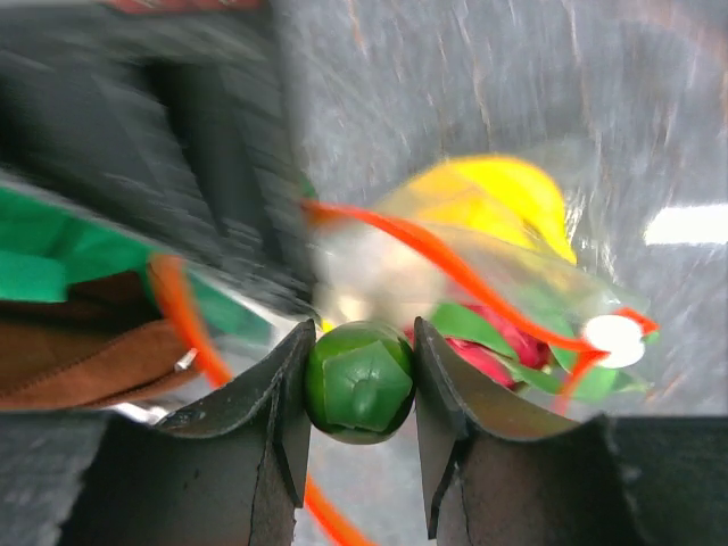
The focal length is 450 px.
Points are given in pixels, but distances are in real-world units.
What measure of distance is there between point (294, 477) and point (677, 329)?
0.872 feet

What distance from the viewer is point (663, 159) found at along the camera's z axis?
0.277 metres

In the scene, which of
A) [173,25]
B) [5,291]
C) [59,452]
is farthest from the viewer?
[5,291]

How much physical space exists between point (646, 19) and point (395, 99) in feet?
0.613

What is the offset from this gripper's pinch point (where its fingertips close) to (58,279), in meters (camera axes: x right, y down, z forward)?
(-0.128, -0.017, 0.034)

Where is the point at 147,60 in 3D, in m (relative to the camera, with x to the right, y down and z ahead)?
(-0.039, -0.037, 0.076)

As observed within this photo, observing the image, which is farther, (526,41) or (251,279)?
(526,41)

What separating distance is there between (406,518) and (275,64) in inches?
14.38

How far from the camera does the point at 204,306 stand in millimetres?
440

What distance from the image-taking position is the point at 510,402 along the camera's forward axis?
0.082m

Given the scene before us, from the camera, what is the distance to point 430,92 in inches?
14.49

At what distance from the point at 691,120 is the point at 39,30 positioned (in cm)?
32.5

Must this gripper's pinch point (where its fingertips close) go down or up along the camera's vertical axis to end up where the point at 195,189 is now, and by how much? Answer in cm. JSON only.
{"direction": "up", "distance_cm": 3.8}

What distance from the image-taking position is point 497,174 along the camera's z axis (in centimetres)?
27.9

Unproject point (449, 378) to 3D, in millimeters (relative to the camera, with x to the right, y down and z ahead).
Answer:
(17, 22, 95)

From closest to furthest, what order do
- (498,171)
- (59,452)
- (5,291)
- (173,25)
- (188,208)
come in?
(59,452), (173,25), (188,208), (5,291), (498,171)

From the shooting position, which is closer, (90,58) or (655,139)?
(90,58)

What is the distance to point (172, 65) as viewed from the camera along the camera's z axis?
0.259 feet

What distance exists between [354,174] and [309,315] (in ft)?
0.963

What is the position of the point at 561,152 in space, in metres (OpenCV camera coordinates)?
(0.133, -0.085, 0.310)

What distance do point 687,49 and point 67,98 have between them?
335mm

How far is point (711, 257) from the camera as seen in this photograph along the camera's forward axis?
0.262m

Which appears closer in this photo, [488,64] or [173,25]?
[173,25]

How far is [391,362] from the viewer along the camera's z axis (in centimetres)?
11.5

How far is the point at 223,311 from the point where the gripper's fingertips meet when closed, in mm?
317

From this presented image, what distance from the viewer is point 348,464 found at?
387mm

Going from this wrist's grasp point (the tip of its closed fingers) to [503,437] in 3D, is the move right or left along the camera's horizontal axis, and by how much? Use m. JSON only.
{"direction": "right", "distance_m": 0.017}
